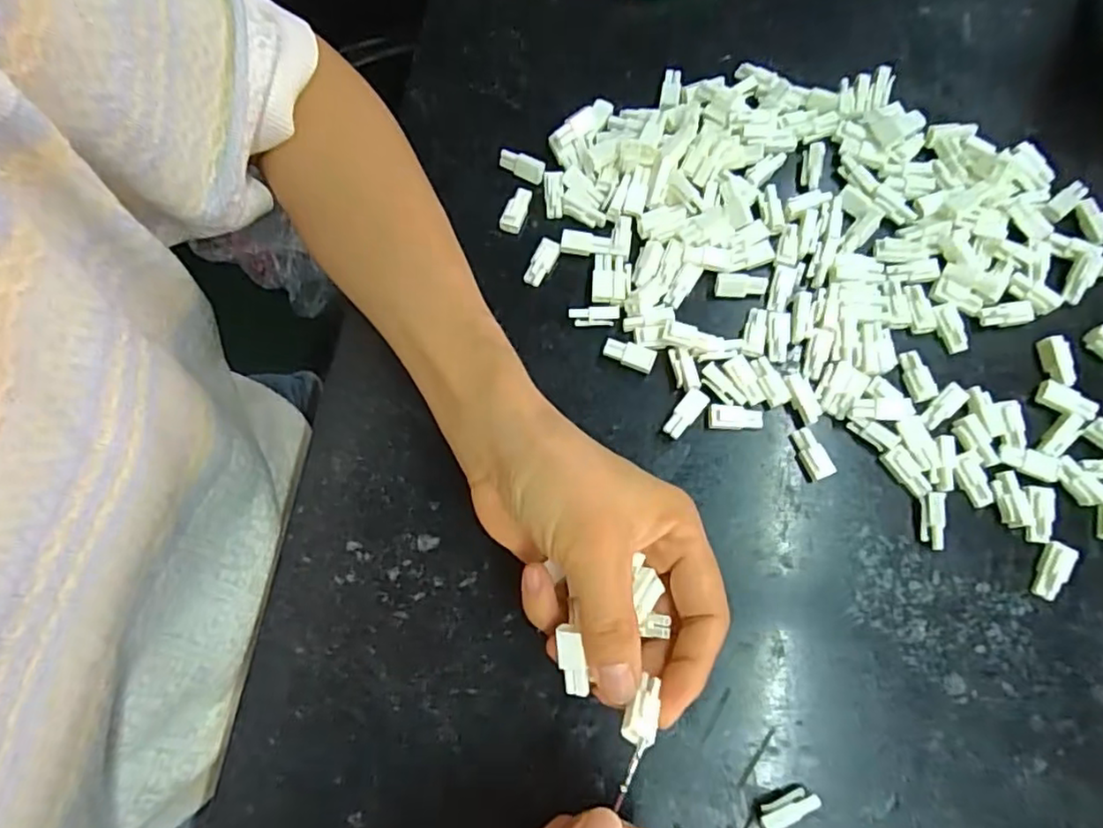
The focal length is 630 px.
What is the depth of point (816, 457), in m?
0.296
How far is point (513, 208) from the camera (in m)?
0.334
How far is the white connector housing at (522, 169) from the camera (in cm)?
34.6
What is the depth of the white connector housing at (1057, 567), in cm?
28.3
